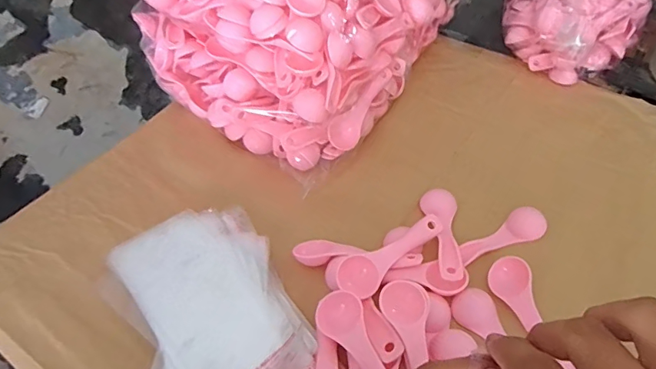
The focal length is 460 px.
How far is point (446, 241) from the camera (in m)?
0.41
